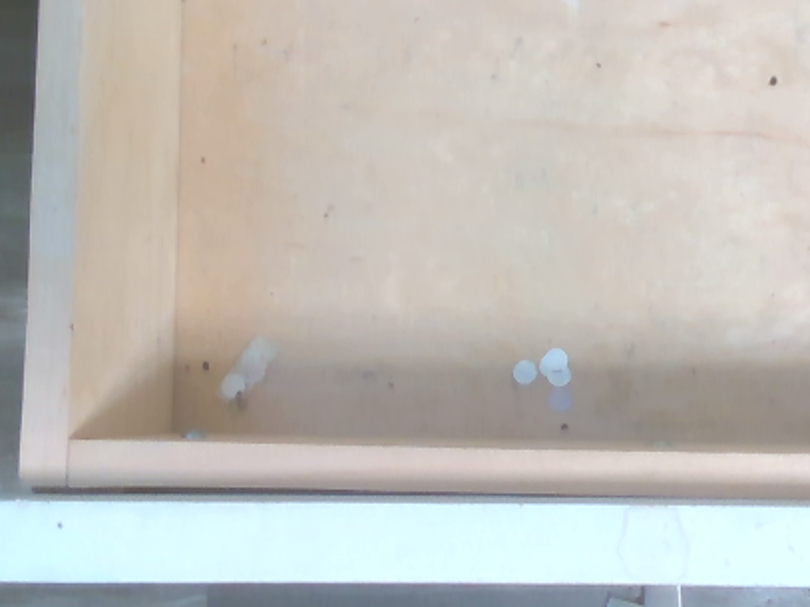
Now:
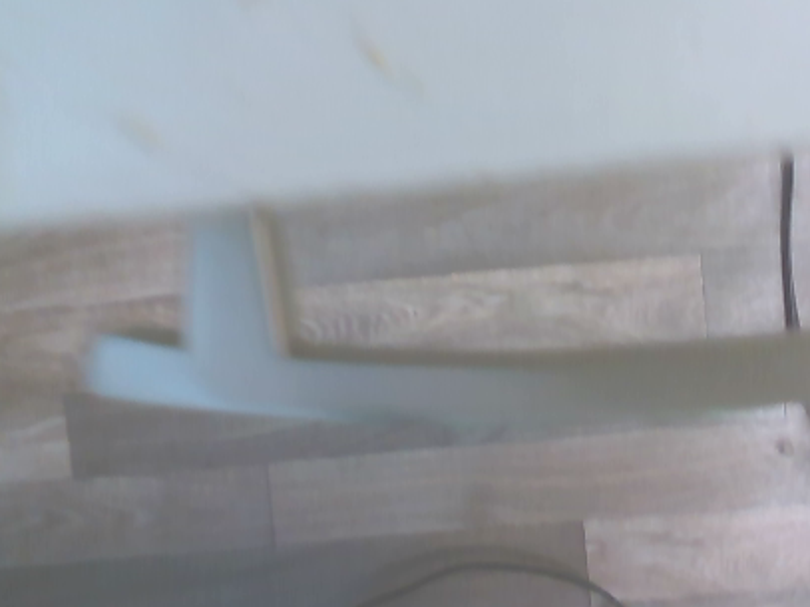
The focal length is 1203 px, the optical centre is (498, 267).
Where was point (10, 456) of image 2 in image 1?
out of view
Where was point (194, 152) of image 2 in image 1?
[735, 568]
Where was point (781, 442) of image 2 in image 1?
out of view
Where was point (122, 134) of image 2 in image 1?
[716, 561]
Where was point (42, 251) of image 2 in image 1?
hidden
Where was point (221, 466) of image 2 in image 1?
out of view
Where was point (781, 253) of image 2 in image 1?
hidden
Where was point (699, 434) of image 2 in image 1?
out of view
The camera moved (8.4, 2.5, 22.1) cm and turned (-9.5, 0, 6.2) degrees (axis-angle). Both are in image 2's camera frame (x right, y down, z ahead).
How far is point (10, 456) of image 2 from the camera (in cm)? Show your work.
Match in image 1: out of view, so can't triangulate
Estimated depth ~ 90.8 cm
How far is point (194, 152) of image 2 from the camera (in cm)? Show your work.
Match in image 1: (735, 568)
Lens distortion: small
With the camera's turn undone = (735, 568) rotated by (9.5, 0, -6.2) degrees = (749, 337)
Shift in x = 749 - 194 = 555 px
Pixels from centre = 749 - 498 = 251 px
Depth = (focal length * move right - pixels from centre * move ahead) / shift = (1203 * 8.4 - 251 * 22.1) / 555 = (10105.2 - 5547.1) / 555 = 4558.1 / 555 = 8.2 cm
